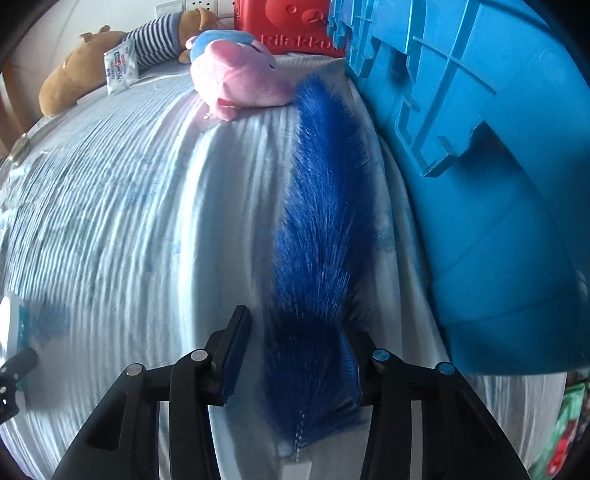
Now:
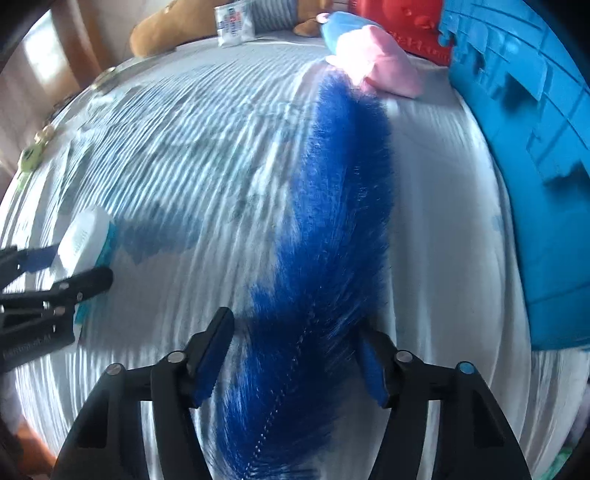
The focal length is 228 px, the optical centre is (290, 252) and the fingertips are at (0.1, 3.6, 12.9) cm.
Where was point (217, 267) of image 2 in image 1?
[84, 352]
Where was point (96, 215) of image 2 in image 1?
[10, 305]
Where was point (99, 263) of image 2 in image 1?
[20, 350]
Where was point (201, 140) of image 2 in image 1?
[70, 221]
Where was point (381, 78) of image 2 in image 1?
[235, 95]
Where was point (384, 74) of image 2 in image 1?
[237, 90]
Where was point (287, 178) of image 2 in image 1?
[124, 255]
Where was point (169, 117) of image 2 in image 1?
[54, 195]
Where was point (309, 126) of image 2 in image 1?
[152, 182]
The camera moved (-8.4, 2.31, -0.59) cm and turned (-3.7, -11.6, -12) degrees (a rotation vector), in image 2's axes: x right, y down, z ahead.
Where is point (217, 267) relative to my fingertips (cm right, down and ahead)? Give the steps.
In image 1: (84, 352)
Lens distortion: too large to triangulate
Estimated depth ≈ 13.0 cm
Right of the camera = (x - centre x) * depth / focal length = (217 - 290) * 13.0 / 228 = -4.2 cm
Down from the camera = (y - centre y) * depth / focal length = (267 - 252) * 13.0 / 228 = 0.9 cm
From the fingertips = (right, down, depth) - fingertips = (-4.2, 0.9, 13.0) - (0.1, 3.6, 12.9) = (-4.3, -2.7, 0.1) cm
Between the fingers? no
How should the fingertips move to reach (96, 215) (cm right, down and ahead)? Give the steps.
In image 1: (10, 305)
Lens distortion: too large to triangulate
Estimated depth ≈ 11.7 cm
Right of the camera ≈ -13.8 cm
Down from the camera ≈ -2.7 cm
From the fingertips = (right, down, depth) - fingertips = (-13.8, -2.7, 11.7) - (0.1, 3.6, 12.9) = (-13.9, -6.3, -1.2) cm
Between the fingers? no
